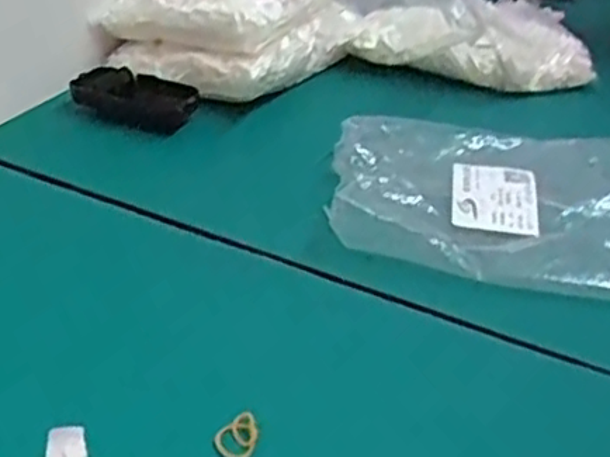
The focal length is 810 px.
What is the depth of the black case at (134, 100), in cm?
69.5
